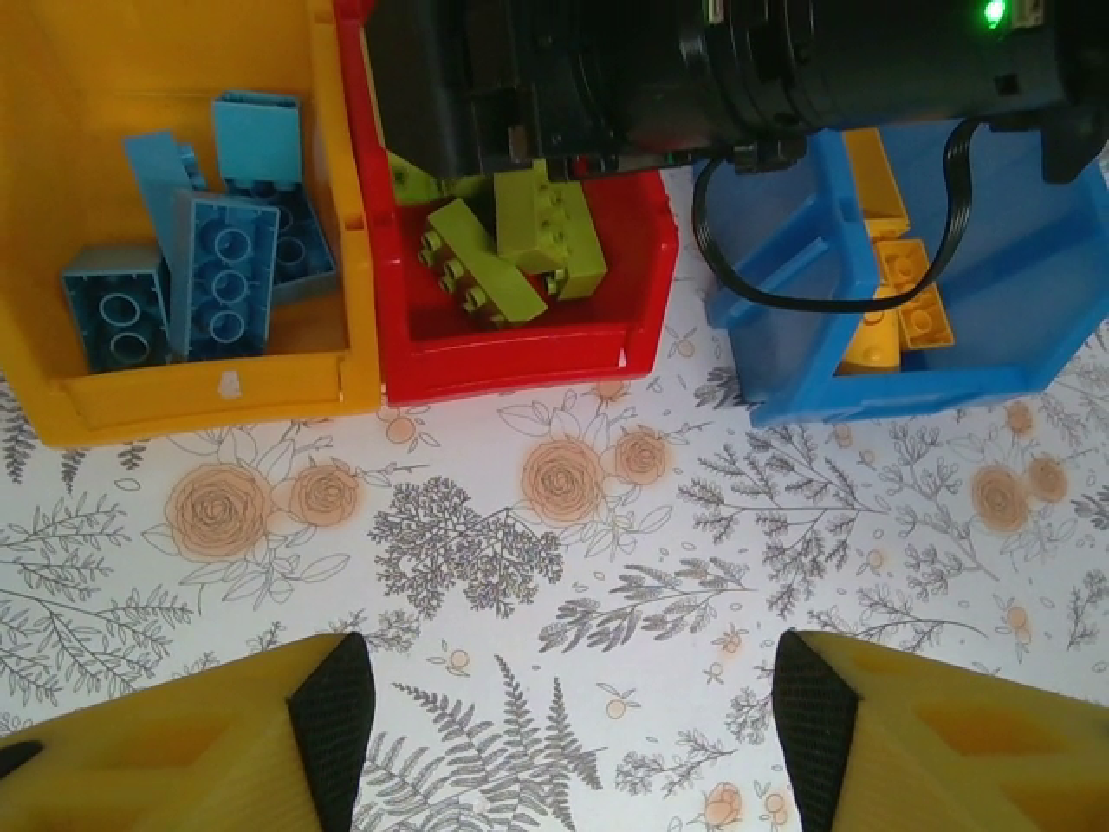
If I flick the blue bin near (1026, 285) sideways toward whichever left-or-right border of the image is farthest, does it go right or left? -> left
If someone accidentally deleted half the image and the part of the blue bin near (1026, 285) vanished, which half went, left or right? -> right
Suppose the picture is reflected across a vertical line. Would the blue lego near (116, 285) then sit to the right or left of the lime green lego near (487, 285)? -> right
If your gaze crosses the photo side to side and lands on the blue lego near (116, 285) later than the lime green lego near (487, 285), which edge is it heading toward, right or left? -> left
